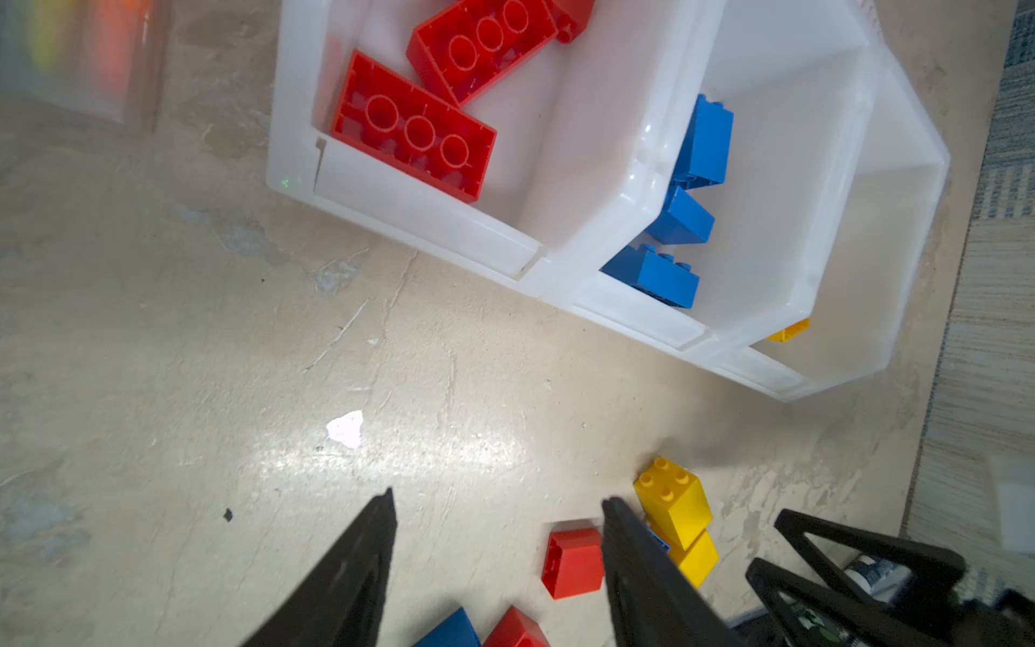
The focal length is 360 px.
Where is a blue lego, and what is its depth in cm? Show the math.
Position in the image: (684, 223)
Opposite edges: (671, 244), (695, 200)
Apparent size = √((695 - 671)² + (244 - 200)²) = 50 px
True size ≈ 2.9 cm
Distance from the camera = focal length · true size / apparent size = 360 · 2.9 / 50 = 20.9 cm
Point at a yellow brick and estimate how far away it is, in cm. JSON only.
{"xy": [670, 490], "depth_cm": 24.4}
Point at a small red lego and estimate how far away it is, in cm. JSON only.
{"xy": [573, 569], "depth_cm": 23.0}
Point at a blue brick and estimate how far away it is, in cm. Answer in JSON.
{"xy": [702, 160], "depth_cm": 20.8}
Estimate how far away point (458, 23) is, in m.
0.158
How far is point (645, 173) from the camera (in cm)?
13.5
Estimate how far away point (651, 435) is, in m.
0.269
